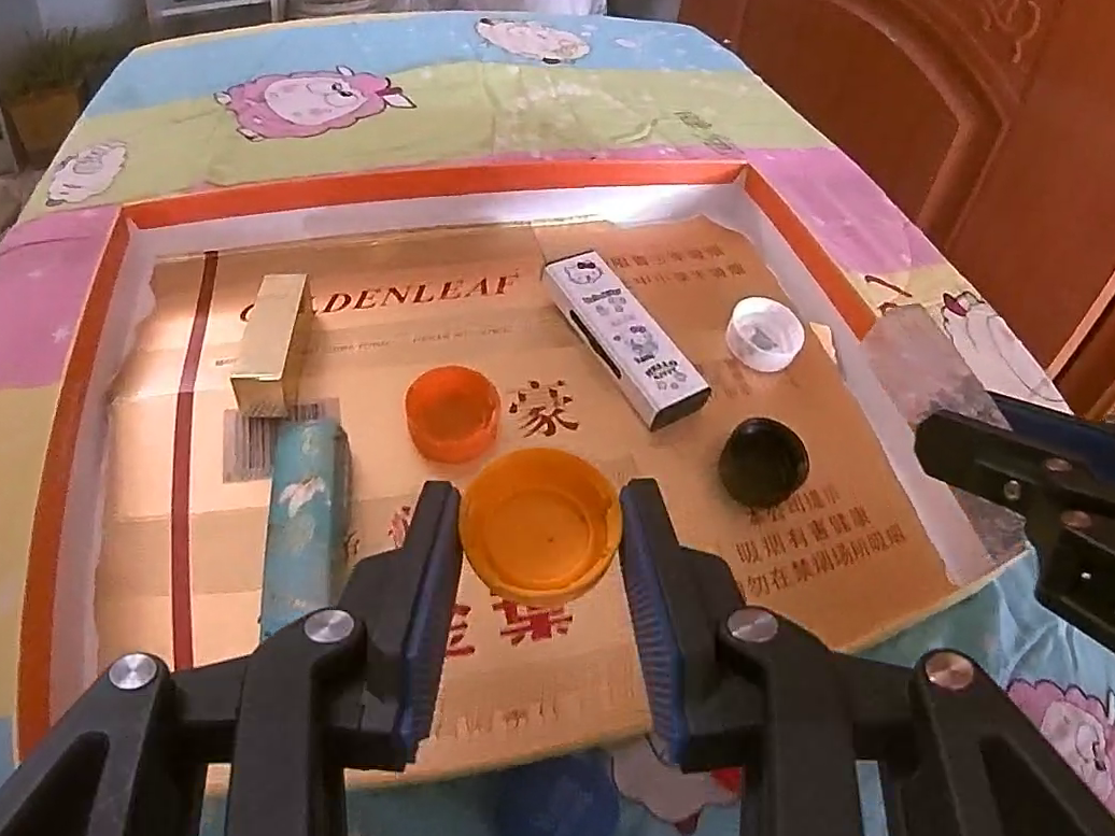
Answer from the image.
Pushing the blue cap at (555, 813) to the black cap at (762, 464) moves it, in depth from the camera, farther
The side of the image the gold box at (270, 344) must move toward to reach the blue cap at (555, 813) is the right.
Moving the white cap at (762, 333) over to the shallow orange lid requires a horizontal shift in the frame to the left.
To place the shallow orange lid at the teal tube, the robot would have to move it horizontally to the left in the image.
